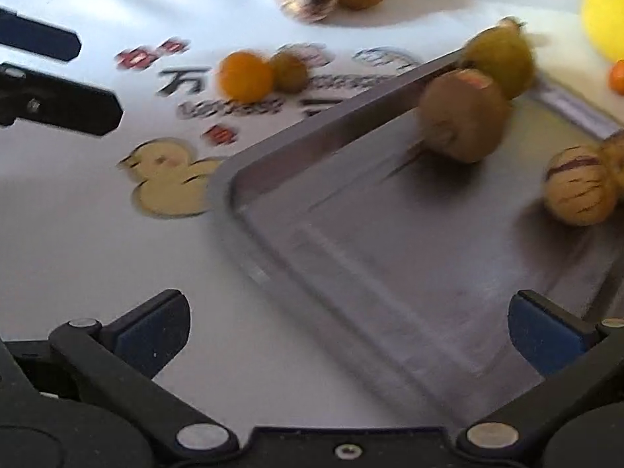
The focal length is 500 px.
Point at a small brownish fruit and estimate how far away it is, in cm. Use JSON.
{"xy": [289, 69], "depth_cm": 31.0}
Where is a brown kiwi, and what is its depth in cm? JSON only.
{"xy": [466, 114], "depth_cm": 27.4}
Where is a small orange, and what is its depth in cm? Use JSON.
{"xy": [246, 77], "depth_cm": 29.4}
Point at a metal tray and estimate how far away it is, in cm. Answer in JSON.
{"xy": [475, 314], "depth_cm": 22.5}
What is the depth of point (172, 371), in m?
0.179
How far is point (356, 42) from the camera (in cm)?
39.2
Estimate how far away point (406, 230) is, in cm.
25.7
